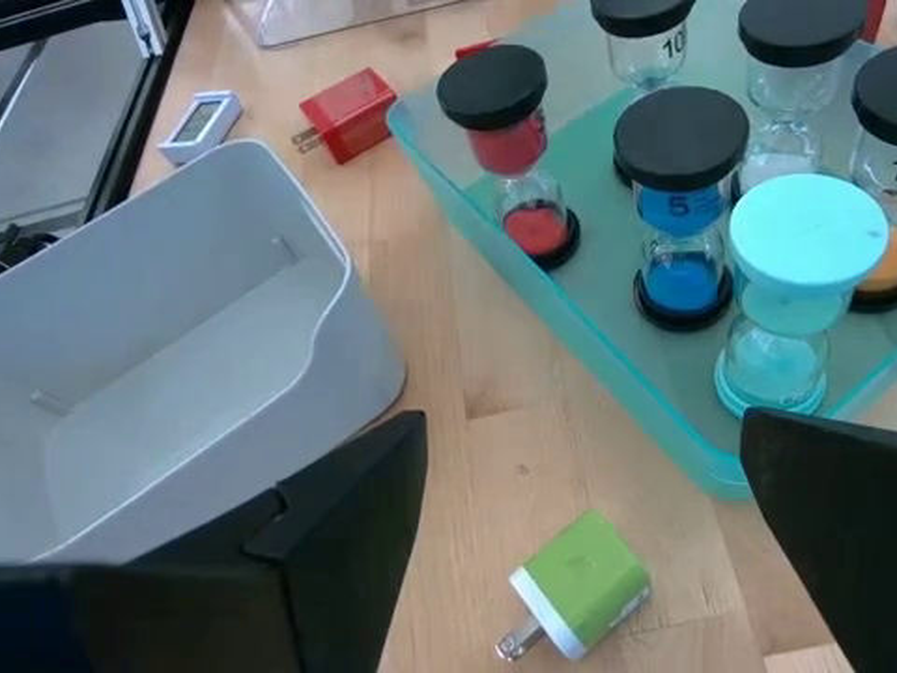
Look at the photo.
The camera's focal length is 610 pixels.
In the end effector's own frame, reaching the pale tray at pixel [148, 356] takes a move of 0.229 metres left, 0.074 metres down and 0.216 metres forward.
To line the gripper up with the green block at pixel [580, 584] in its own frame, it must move 0.091 metres down.
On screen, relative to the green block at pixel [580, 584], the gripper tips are higher.
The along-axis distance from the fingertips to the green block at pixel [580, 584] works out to 0.062 metres.
